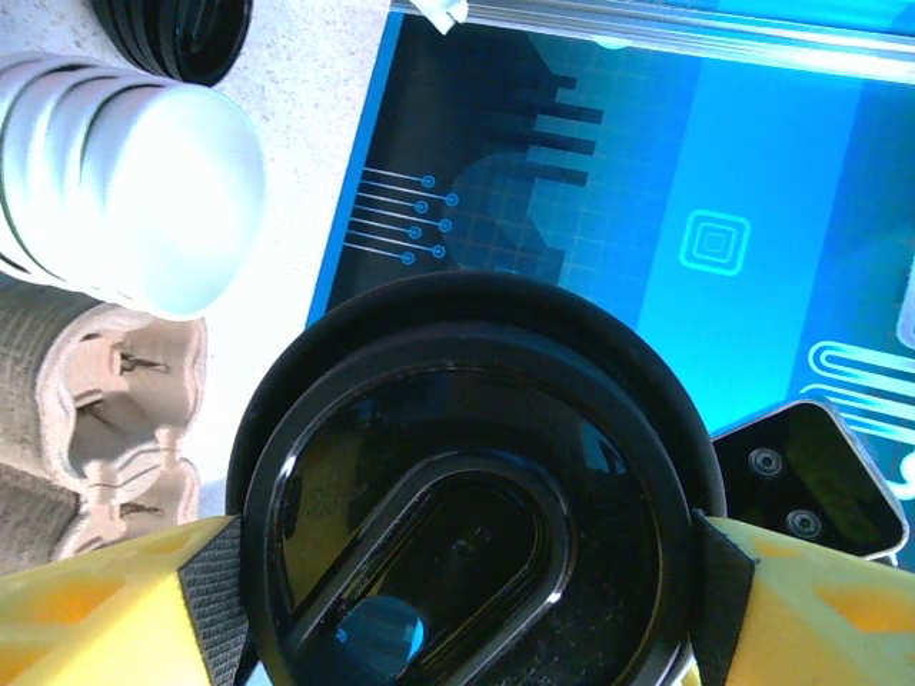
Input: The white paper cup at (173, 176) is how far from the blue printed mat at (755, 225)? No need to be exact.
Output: 0.69 metres
